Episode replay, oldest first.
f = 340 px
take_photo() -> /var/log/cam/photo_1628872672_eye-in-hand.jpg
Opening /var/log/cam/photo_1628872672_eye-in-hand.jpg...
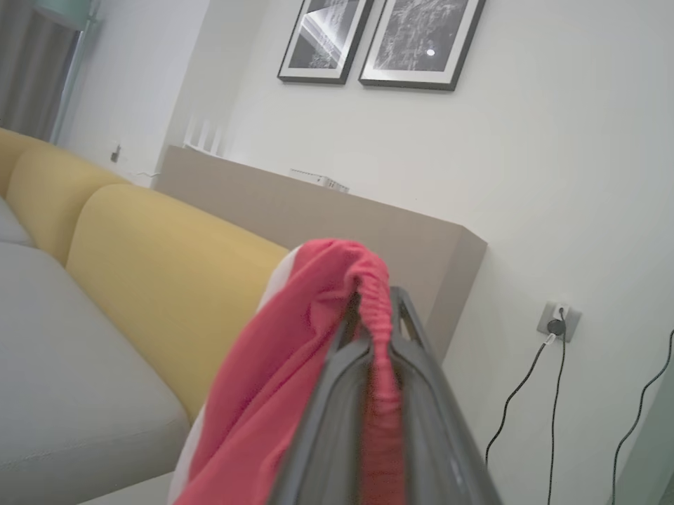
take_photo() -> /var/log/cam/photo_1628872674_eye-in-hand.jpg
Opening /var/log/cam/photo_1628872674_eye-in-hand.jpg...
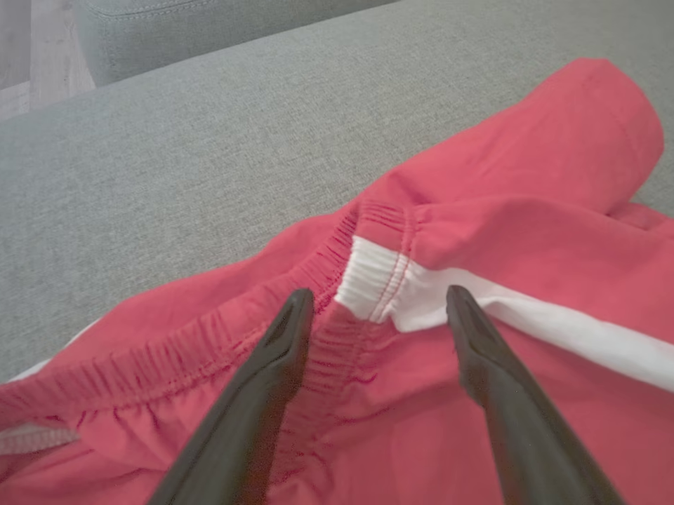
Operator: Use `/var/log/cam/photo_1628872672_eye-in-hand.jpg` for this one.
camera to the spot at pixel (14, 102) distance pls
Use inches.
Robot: 110.8
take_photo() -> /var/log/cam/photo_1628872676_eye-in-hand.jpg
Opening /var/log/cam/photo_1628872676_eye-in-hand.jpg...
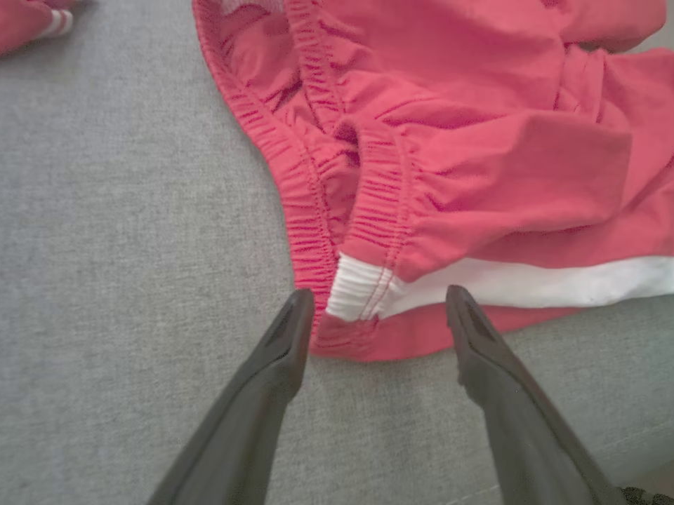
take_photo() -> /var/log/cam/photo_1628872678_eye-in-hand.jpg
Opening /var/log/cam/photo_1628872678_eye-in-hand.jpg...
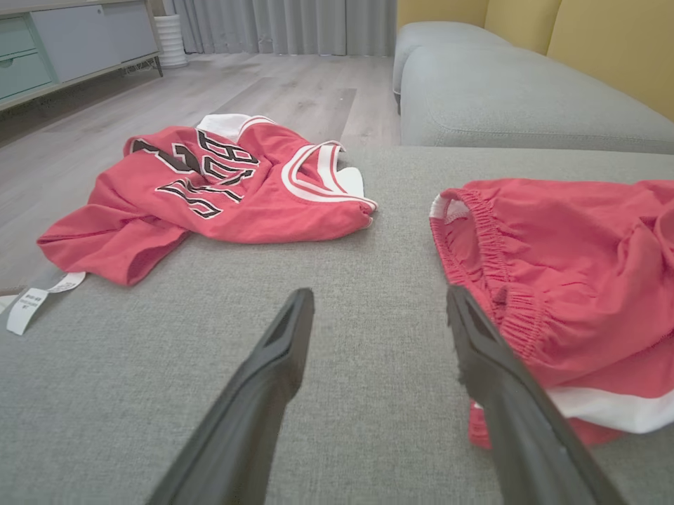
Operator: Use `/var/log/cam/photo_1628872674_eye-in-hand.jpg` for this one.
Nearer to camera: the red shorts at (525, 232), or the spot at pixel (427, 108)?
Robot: red shorts at (525, 232)
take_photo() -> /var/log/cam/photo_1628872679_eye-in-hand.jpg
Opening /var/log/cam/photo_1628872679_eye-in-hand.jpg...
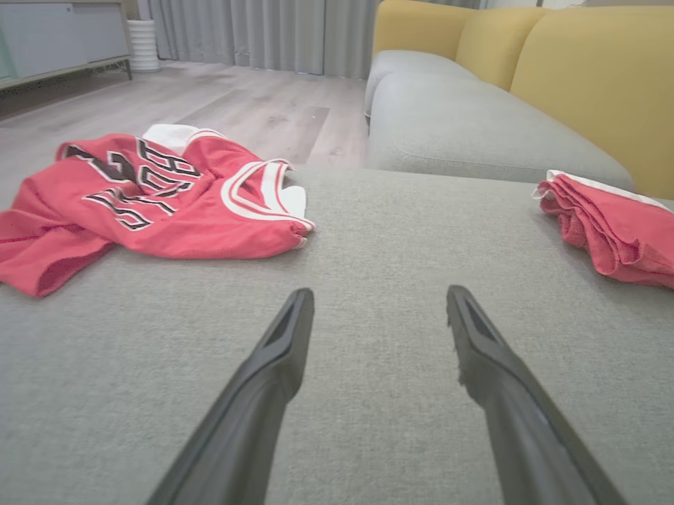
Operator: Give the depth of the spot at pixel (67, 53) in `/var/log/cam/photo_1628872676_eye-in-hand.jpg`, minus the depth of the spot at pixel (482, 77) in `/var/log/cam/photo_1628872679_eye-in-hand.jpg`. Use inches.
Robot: -64.4
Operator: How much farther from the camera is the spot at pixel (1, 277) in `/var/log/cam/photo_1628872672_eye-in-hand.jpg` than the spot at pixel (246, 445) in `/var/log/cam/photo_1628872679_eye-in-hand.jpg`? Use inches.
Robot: 35.3
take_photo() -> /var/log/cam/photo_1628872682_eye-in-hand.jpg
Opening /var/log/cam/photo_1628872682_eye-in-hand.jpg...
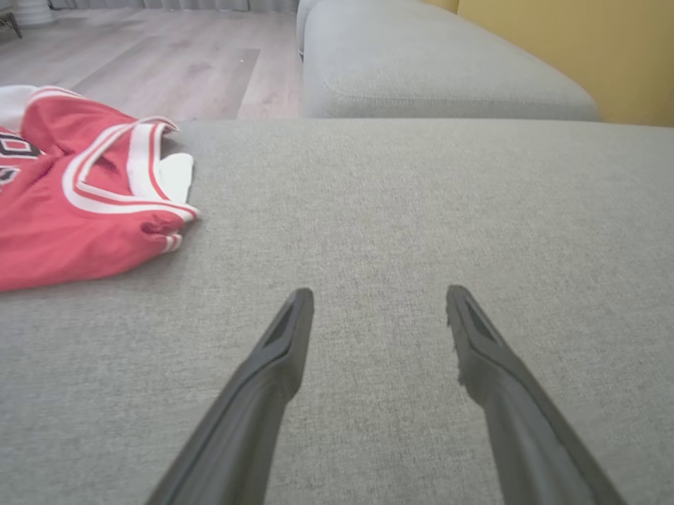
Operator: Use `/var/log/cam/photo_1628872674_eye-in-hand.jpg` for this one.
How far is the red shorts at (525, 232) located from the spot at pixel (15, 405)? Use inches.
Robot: 6.7
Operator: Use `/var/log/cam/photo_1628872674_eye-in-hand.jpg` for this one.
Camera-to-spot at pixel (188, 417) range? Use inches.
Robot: 4.2
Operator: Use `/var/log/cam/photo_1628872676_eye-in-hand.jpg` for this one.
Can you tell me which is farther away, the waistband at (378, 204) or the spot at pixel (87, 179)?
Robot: spot at pixel (87, 179)
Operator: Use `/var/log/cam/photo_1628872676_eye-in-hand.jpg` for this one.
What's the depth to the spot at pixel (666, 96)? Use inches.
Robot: 6.8
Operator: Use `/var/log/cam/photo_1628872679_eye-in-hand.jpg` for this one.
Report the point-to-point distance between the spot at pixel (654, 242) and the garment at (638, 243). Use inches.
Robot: 1.2
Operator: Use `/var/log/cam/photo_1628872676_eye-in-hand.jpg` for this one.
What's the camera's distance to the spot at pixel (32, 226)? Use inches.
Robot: 5.3
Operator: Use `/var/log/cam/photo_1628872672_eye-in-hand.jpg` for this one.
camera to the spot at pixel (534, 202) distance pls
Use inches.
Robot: 36.9
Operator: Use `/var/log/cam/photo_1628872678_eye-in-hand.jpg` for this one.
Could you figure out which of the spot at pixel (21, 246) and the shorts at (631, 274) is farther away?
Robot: spot at pixel (21, 246)
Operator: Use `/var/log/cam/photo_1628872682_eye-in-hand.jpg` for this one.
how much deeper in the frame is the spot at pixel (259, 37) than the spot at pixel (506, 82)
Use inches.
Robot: 70.2
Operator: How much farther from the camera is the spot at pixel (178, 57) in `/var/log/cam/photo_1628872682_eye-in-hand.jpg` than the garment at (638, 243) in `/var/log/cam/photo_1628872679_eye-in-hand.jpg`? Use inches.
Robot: 68.2
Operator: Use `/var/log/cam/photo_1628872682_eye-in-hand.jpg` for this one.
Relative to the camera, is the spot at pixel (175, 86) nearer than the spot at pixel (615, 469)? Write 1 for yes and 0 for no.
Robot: 0
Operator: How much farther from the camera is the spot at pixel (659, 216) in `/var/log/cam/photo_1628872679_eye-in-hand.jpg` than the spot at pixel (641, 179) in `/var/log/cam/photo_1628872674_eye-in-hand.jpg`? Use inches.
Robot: 5.6
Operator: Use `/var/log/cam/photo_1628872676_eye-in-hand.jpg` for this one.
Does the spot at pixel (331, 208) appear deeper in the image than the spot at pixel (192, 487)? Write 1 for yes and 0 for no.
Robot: 1
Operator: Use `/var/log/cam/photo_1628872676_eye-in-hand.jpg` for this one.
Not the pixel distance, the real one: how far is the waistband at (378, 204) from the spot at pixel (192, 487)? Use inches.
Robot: 3.3
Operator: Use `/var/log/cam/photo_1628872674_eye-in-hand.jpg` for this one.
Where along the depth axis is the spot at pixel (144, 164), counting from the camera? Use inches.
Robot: 7.8
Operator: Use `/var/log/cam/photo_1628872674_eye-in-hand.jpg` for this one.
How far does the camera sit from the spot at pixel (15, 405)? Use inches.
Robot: 4.3
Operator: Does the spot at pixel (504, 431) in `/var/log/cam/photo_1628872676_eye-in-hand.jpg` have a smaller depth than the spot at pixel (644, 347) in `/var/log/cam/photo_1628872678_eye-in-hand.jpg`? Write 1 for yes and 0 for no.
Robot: 1
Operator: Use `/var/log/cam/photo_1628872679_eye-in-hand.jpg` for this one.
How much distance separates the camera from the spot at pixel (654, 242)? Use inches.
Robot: 9.8
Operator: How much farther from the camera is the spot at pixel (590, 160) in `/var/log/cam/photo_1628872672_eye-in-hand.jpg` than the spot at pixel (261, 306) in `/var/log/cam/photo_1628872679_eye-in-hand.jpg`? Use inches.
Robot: 24.3
